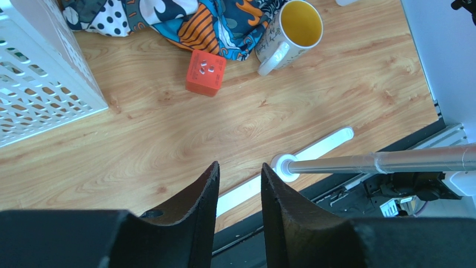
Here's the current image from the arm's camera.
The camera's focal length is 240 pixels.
Suppose the lens faces north horizontally: is the pole located at x=452, y=158 more to the east or west of the image centre?
East.

Suppose a hand presses on the camera-view left side of the pole located at x=452, y=158 and shoves it sideways; will the pole located at x=452, y=158 go away from the gripper or toward the gripper?
Away from the gripper.

